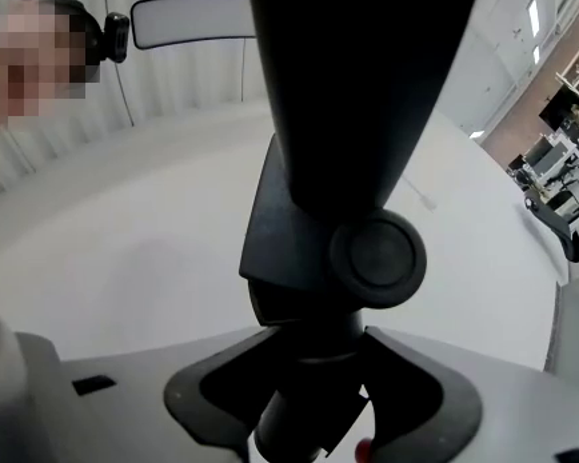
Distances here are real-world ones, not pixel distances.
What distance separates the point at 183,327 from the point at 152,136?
1.045 meters

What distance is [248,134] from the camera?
109.5 cm

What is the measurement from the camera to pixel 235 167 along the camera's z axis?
0.936m

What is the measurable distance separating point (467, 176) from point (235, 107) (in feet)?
6.251

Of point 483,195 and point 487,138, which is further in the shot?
point 487,138

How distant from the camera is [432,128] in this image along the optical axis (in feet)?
5.531

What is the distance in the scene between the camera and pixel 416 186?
105.8 cm

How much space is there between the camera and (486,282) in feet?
2.435

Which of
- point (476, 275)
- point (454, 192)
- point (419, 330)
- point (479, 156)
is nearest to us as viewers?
point (419, 330)

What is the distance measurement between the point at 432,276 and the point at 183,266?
99.6cm

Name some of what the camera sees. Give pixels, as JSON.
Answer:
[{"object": "black nozzle", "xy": [290, 431]}]

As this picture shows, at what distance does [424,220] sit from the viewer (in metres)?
0.909

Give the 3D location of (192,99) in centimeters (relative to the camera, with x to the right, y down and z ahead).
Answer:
(-65.9, -85.3, 116.0)

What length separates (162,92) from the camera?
102.0cm

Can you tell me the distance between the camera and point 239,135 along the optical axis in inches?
42.40

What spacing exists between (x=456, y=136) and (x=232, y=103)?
2.428 meters

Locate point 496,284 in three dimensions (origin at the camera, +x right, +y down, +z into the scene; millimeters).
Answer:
(1127, 302, 737)

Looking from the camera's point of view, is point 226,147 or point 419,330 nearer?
point 419,330
